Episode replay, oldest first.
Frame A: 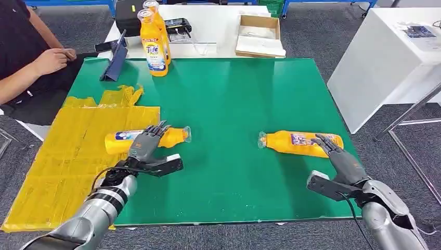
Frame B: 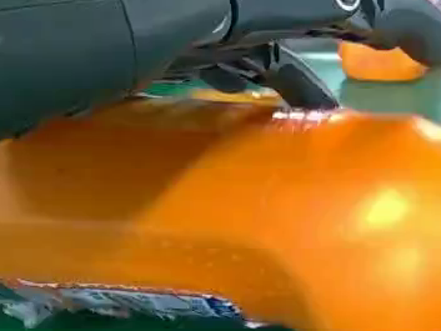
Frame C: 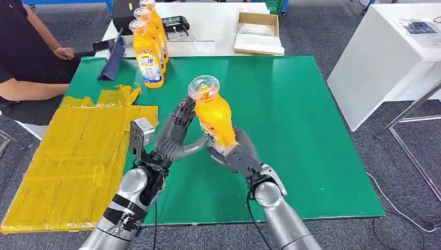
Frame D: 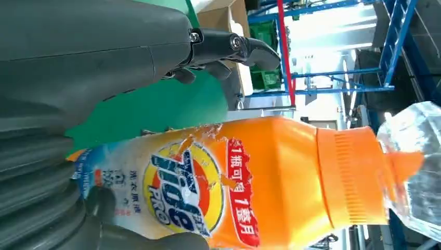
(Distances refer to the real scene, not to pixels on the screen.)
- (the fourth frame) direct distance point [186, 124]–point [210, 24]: 13.0 in.
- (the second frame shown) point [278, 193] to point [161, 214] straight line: 1.5 in.
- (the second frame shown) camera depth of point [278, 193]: 6.4 in.
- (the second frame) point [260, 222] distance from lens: 6.3 in.
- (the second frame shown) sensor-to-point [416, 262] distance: 5.6 in.
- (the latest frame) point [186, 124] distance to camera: 25.4 in.
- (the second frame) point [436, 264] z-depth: 5.6 in.
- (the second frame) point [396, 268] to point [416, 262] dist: 0.2 in.
